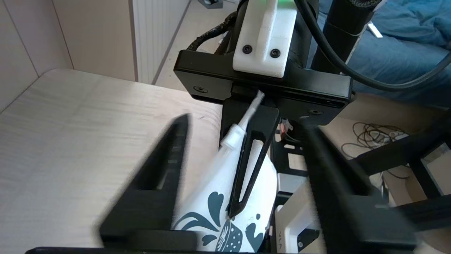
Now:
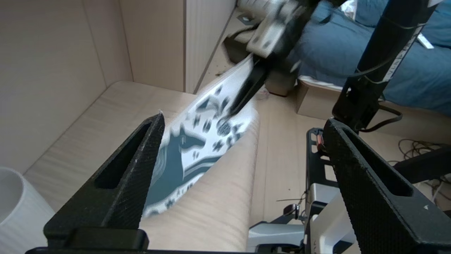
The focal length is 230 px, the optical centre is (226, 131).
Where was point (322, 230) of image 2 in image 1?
[287, 222]
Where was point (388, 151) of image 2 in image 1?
[344, 134]
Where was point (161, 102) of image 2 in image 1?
[108, 93]
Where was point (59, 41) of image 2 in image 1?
out of view
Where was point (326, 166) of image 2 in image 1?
[290, 155]
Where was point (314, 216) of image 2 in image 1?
[279, 206]
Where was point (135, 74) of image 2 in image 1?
[75, 61]
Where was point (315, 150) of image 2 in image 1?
[278, 139]
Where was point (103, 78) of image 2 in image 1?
[31, 65]
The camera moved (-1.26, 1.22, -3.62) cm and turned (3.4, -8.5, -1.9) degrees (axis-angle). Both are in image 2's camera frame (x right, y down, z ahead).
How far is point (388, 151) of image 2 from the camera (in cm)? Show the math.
In image 1: (344, 134)
Lens distortion: small
With the camera's turn undone = (344, 134) rotated by (-3.4, 8.5, 1.9) degrees = (391, 154)
Parallax in x = 391 - 388 = 3 px, too small to triangulate
Estimated depth: about 164.6 cm
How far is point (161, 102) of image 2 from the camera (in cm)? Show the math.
In image 1: (108, 93)
Lens distortion: small
With the camera's turn undone = (108, 93) rotated by (-3.4, 8.5, 1.9) degrees = (150, 106)
Parallax in x = 150 - 161 = -11 px
Pixels from centre = 150 - 226 = -76 px
Depth = (focal length * move right - pixels from centre * move ahead) / parallax = (230 * (-1.26) - (-76) * (-3.62)) / (-11) = (-289.8 - 275.12) / (-11) = -564.92 / (-11) = 51.4 cm
